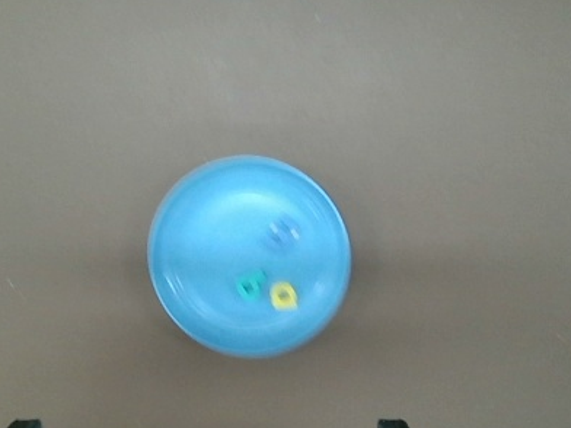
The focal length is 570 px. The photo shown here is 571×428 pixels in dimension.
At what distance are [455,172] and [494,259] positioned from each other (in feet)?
0.323

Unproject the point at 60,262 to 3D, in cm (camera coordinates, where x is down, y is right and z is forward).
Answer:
(5.1, -23.3, 56.9)

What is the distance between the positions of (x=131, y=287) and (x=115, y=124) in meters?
0.167

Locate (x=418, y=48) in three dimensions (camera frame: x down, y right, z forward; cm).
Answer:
(-16.1, 12.9, 55.8)

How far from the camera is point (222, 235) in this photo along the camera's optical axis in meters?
0.567

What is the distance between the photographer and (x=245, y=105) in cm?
55.9

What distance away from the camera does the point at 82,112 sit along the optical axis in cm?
55.3

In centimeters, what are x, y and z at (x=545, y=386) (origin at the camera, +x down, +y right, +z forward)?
(18.0, 27.0, 60.3)

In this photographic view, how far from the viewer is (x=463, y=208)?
0.579 meters

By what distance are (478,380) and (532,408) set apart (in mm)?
65

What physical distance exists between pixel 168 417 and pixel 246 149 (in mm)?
295

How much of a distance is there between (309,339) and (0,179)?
0.358m

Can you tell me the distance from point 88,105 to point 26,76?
68mm

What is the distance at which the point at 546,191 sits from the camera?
58.0cm

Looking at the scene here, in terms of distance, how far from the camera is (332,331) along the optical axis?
0.588 metres

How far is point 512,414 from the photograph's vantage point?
60.5cm

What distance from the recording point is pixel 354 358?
0.592 metres

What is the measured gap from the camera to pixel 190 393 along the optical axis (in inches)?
23.21
